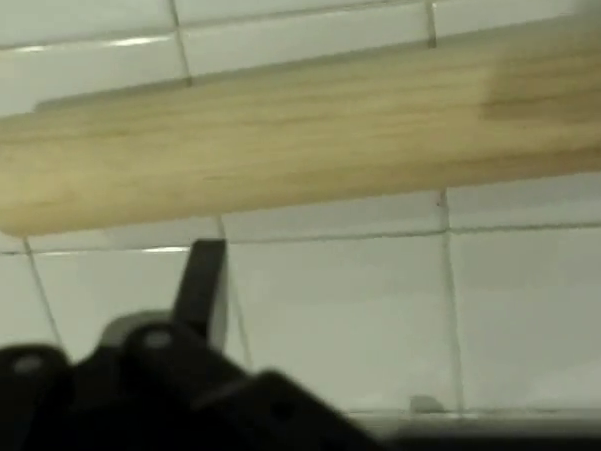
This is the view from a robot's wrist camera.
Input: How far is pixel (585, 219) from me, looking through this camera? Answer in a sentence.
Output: Pixel (585, 219) sits 342 mm from the camera.
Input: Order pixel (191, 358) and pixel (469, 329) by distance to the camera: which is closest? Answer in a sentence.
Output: Of pixel (191, 358) and pixel (469, 329), the one in front from the camera's view is pixel (191, 358).
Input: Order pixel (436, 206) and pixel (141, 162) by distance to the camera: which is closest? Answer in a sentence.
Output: Looking at pixel (436, 206) and pixel (141, 162), the camera sits closer to pixel (141, 162).
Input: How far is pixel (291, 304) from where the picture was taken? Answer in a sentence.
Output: Pixel (291, 304) sits 389 mm from the camera.
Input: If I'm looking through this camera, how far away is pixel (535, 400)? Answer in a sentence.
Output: The distance from the camera to pixel (535, 400) comes out to 394 mm.
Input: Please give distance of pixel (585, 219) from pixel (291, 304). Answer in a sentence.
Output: distance from pixel (585, 219) to pixel (291, 304) is roughly 151 mm
